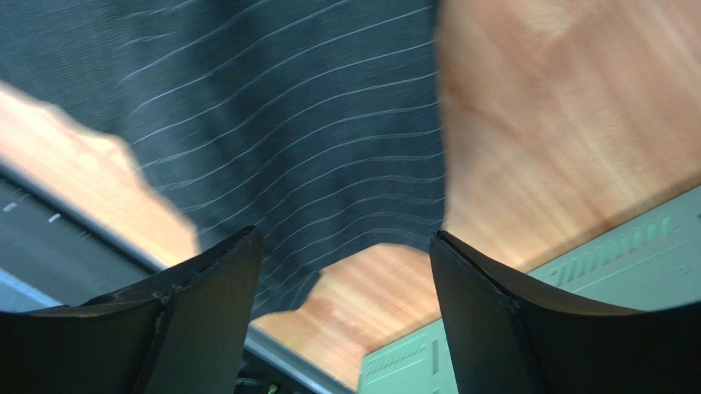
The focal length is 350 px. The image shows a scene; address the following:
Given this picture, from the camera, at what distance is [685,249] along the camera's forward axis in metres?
0.156

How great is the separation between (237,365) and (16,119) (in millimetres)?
234

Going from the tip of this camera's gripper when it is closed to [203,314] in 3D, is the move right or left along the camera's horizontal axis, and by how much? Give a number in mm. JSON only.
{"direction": "left", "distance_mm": 37}

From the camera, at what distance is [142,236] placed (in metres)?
0.269

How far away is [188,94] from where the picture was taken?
0.183 meters

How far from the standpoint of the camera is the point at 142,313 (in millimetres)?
66

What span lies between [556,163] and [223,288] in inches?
6.46

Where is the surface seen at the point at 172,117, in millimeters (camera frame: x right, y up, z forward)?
(-95, 43, 191)

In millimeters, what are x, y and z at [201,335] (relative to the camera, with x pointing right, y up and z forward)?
(-38, -36, 91)

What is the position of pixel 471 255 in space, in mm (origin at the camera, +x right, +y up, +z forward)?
(39, -18, 108)

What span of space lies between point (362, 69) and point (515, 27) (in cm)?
6.7

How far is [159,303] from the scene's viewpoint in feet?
0.240

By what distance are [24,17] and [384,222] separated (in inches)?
8.74

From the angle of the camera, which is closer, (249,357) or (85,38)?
(85,38)

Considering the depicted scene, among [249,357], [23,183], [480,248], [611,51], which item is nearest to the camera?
[611,51]

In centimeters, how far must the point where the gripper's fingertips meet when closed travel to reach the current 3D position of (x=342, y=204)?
6.3

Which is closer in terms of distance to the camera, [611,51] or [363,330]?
[611,51]

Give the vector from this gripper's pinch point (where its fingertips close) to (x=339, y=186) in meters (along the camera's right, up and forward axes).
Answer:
(-0.003, 0.023, 0.056)

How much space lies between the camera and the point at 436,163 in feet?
0.609

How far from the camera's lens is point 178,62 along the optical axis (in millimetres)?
174

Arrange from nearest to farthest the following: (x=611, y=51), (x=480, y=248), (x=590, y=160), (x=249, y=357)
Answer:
(x=611, y=51) < (x=590, y=160) < (x=480, y=248) < (x=249, y=357)

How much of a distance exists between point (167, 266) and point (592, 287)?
0.290 metres

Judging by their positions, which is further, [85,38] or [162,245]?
[162,245]

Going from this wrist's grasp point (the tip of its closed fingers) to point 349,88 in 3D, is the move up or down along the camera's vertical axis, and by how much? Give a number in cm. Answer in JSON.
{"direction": "up", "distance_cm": 7.0}

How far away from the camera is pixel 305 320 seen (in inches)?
11.32

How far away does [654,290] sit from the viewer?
15.5 centimetres

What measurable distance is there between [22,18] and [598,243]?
0.329 m
